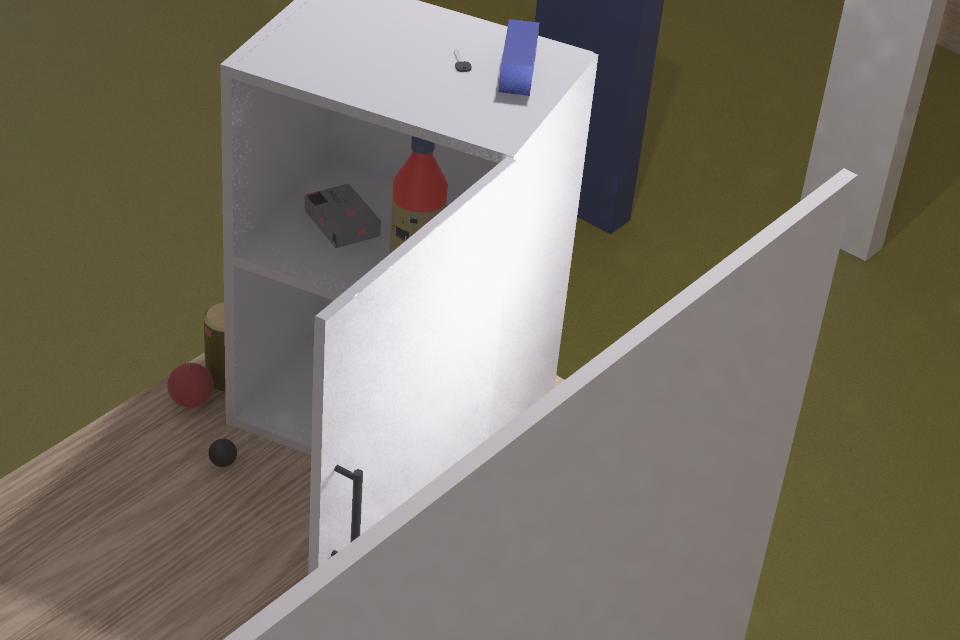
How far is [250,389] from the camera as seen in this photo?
105.11 inches

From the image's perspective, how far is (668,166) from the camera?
4.814 meters

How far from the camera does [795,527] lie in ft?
12.503

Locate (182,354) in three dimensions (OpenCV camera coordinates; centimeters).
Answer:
(-65.5, 7.6, 409.0)

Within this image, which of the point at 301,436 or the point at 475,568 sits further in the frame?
the point at 301,436

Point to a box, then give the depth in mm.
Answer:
(342, 215), 2514 mm

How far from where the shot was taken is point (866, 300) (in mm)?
4429

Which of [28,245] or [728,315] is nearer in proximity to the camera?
[728,315]

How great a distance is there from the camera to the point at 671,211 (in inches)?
183.33

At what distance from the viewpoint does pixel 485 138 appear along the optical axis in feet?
7.244

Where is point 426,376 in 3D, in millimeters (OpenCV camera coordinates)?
(-63, 67, 2199)

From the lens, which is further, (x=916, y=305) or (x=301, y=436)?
(x=916, y=305)

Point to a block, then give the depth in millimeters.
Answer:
[518,57], 2277 millimeters

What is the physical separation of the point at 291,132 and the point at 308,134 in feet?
0.190

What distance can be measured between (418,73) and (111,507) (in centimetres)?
73.3

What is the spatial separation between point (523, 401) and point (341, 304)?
2.267 ft

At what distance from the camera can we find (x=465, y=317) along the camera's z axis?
223.0cm

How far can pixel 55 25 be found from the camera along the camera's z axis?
5.133 metres

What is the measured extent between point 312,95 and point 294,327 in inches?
22.50
